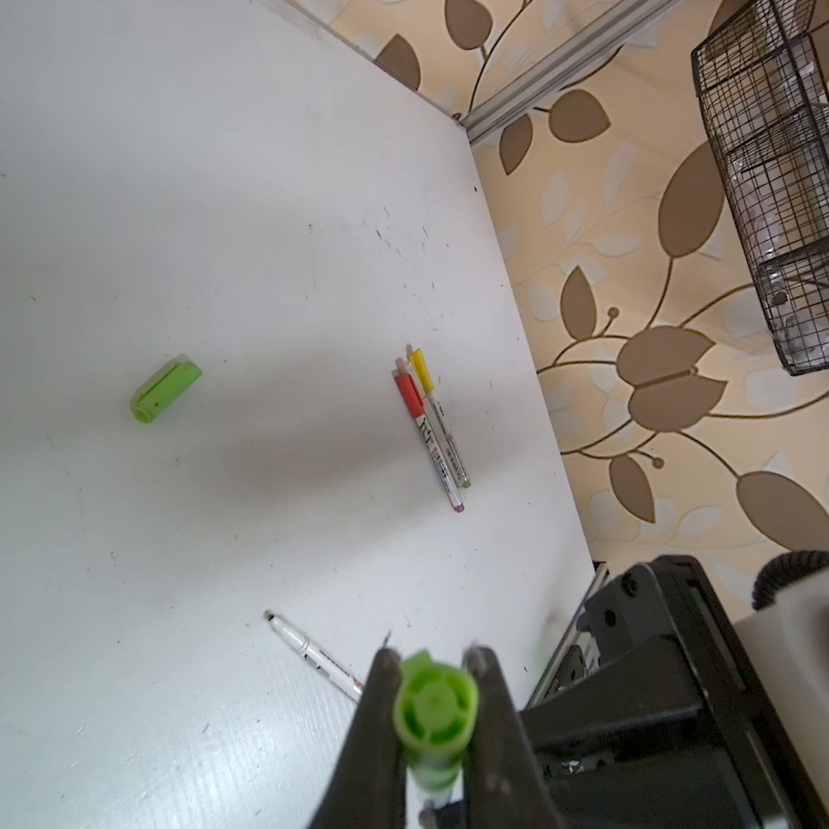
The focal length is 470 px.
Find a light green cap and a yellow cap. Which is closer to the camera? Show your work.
Light green cap: at (435, 707), depth ≈ 6.7 cm
Yellow cap: at (423, 369), depth ≈ 45.8 cm
Compare the depths: 6.7 < 45.8
Closer to the camera: light green cap
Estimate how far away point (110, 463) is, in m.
0.23
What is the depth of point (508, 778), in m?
0.06
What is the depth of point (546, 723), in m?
0.14
